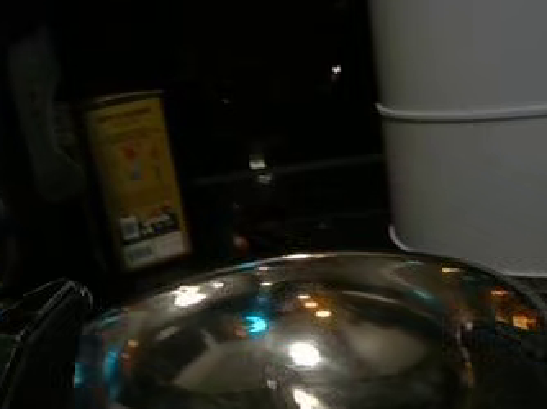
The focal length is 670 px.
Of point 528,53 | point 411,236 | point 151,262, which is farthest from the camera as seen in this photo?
point 151,262

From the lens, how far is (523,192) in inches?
15.20

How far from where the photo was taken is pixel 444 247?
0.427m

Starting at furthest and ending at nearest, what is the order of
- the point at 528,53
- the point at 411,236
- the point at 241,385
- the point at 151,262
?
the point at 151,262, the point at 411,236, the point at 528,53, the point at 241,385

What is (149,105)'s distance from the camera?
0.537 m

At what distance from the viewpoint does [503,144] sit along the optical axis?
385 millimetres

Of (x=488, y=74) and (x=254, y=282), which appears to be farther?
(x=488, y=74)

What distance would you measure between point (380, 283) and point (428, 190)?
0.600 ft

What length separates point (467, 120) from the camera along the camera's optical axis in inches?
15.45

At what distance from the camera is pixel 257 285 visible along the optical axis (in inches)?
10.19

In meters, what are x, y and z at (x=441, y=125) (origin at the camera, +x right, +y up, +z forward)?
(0.100, 0.048, 0.406)

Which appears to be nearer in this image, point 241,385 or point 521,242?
point 241,385

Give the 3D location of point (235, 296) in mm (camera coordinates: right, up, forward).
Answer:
(-15, -35, 255)

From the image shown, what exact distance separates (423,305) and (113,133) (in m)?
0.351

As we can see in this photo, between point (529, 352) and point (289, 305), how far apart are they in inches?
6.47

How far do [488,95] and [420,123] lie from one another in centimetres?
4.8

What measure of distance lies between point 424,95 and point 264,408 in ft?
0.835

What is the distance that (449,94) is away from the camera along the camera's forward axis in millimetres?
398

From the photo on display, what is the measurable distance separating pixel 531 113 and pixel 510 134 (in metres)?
0.017

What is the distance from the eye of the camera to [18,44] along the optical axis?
0.436 m

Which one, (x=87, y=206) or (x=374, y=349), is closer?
(x=374, y=349)

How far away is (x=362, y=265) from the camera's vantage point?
10.56 inches

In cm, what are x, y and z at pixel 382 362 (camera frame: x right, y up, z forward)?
(3.6, -5.3, 22.4)
